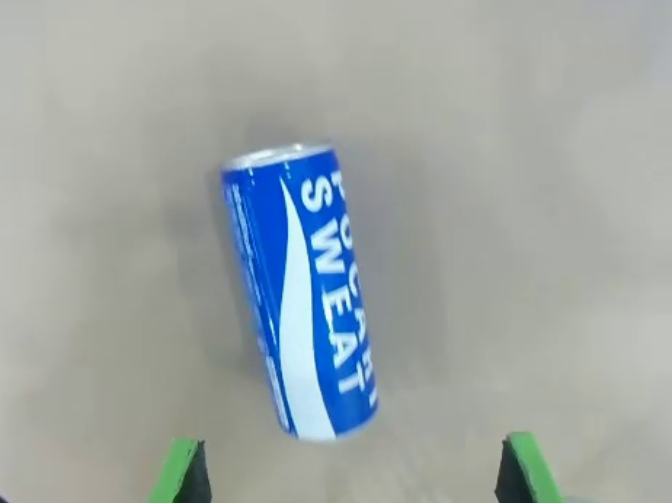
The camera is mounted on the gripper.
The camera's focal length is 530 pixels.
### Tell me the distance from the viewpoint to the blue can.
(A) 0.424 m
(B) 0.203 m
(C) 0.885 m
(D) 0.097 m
(B)

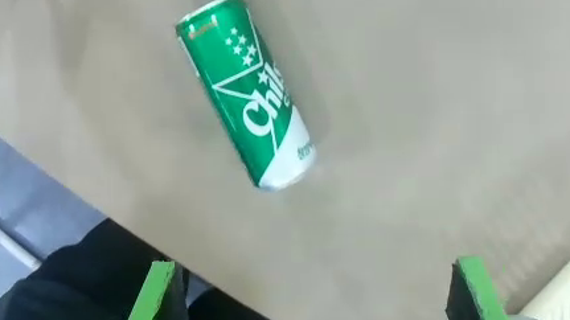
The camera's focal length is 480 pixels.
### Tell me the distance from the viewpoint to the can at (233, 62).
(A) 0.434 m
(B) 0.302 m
(B)

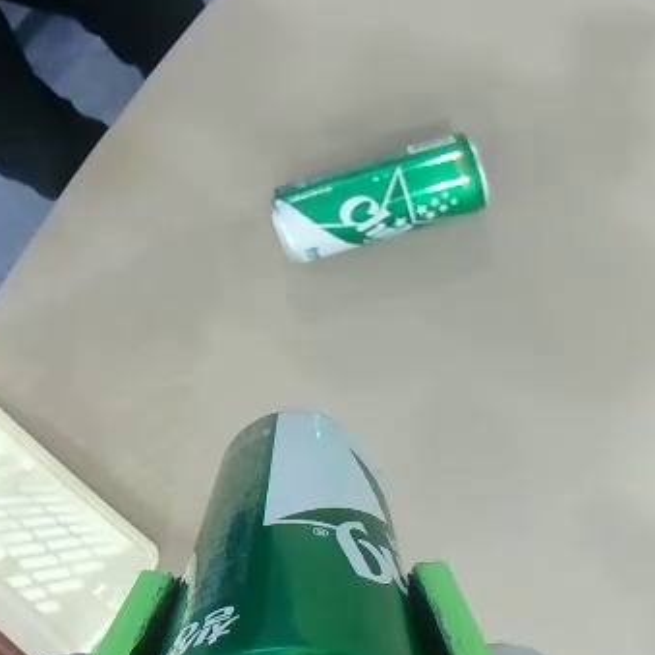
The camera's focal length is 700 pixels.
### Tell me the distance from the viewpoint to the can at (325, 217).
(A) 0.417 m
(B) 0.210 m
(A)

